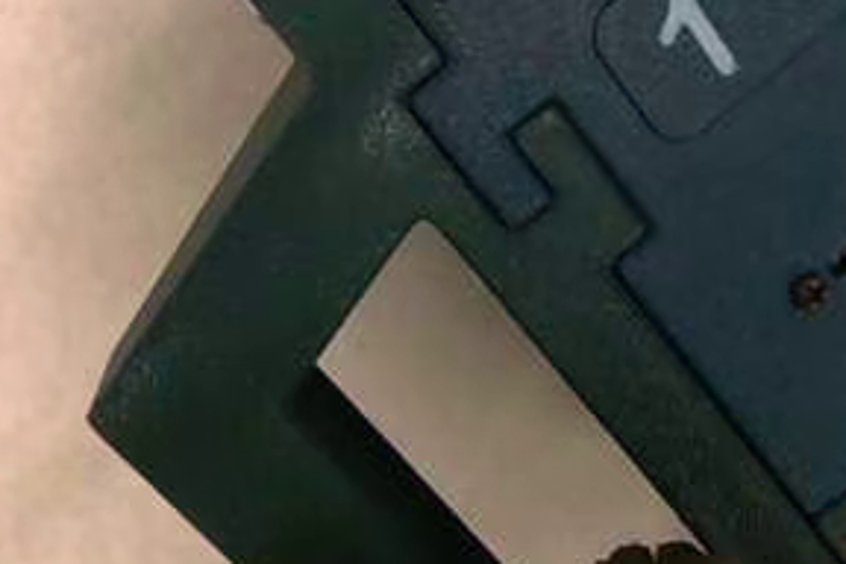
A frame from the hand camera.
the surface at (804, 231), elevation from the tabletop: 8.8cm.
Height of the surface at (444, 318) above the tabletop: 0.0cm.
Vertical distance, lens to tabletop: 20.8cm.
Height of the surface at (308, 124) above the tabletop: 8.8cm.
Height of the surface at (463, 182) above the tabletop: 8.8cm.
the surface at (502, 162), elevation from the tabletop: 8.8cm.
